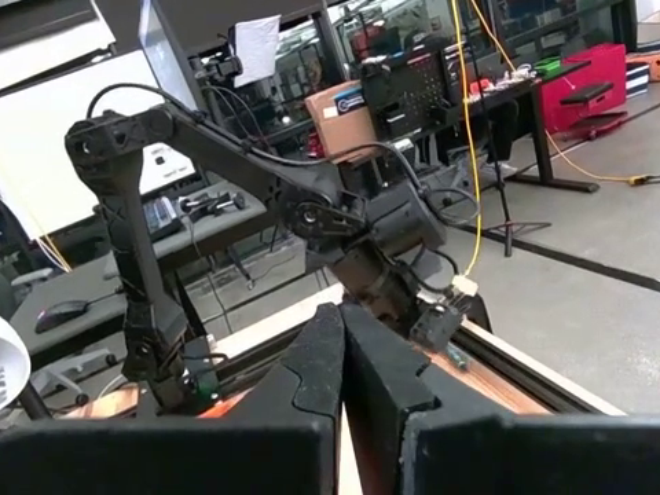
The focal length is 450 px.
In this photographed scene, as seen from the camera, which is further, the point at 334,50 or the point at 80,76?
the point at 334,50

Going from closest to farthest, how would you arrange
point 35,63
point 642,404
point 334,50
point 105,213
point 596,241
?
point 105,213
point 642,404
point 596,241
point 35,63
point 334,50

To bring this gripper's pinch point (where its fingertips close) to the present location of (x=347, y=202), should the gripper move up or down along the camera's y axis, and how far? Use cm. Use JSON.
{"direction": "up", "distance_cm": 6.8}

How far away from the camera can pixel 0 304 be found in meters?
2.41

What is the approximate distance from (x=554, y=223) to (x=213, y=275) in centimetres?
241.9

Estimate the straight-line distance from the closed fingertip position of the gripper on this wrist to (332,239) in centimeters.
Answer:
38.0

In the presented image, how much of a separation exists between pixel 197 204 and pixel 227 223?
230 mm

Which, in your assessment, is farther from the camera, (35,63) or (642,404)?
(35,63)

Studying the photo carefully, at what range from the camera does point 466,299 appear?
619 mm

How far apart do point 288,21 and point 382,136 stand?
1.72 metres

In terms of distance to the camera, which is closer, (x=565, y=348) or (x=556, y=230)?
(x=565, y=348)

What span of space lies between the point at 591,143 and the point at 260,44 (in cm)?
263.6

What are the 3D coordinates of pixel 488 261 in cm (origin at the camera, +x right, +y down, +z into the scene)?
(85.7, 7.8, 247.4)

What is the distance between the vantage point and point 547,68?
2812 millimetres

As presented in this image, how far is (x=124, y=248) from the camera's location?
52.7 centimetres

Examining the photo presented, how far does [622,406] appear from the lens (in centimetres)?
142.5

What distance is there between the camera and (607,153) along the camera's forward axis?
10.842 ft

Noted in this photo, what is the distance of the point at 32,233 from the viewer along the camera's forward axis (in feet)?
8.71

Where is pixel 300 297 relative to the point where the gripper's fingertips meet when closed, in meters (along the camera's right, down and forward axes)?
(-0.190, 0.291, 2.640)

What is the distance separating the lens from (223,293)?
3160 millimetres

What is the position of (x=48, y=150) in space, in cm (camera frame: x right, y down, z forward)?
(-172.5, -59.4, 261.1)

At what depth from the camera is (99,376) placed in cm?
269.6

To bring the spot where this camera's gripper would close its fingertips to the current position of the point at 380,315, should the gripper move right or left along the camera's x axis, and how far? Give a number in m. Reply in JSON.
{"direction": "right", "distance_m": 0.054}

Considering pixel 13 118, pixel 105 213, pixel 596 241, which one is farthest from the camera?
pixel 13 118

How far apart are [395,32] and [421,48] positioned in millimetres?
1710

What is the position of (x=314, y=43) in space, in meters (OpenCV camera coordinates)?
(-0.130, -1.609, 3.499)

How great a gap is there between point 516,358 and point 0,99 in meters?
3.08
